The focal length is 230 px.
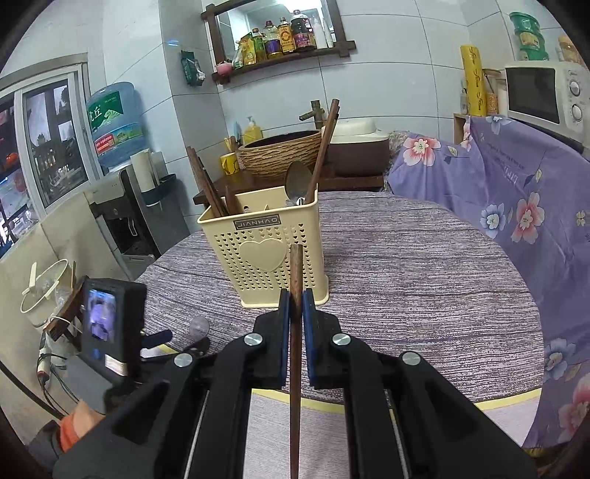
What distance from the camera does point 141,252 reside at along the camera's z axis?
3.058 feet

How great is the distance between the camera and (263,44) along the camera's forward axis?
2.713 feet

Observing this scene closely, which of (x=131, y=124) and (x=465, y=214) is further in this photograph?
(x=131, y=124)

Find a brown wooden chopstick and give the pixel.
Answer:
(295, 331)

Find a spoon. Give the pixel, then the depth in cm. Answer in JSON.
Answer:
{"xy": [297, 186], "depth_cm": 28.2}

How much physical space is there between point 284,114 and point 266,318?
4.031ft

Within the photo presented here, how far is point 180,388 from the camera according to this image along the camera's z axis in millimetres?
49

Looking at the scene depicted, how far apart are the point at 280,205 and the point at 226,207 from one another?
7.7cm

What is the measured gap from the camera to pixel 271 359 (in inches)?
2.77

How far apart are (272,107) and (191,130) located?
1.487 ft

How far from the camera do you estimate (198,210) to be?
1057 mm

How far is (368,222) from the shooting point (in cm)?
46.8

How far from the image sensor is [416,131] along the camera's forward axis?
0.988 metres

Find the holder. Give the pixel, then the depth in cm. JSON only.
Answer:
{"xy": [266, 254], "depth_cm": 26.9}

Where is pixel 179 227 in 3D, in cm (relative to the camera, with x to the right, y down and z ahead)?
(-60.4, -5.7, 107.6)

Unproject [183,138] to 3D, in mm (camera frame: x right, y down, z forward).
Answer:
(-507, -452, 869)

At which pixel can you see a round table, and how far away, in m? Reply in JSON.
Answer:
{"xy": [423, 276], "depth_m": 0.307}

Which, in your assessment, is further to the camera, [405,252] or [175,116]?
[175,116]

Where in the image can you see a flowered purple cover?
(516,206)

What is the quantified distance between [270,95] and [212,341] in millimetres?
1195

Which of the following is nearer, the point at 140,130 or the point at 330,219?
the point at 330,219

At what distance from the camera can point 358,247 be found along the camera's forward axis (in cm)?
40.4
